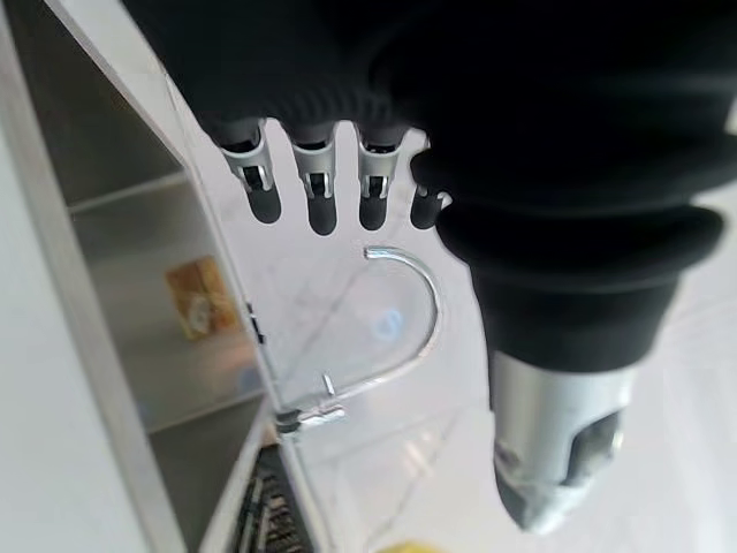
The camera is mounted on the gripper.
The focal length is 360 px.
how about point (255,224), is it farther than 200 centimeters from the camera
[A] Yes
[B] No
B
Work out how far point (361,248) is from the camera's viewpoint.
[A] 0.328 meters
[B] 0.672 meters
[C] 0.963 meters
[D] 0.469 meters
B
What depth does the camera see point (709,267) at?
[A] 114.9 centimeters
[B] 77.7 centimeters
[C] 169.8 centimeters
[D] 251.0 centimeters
B
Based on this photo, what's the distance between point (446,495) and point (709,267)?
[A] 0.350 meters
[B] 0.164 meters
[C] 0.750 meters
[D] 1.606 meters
C
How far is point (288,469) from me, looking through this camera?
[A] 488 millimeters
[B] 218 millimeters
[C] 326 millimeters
A
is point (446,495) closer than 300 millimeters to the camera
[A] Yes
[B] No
B
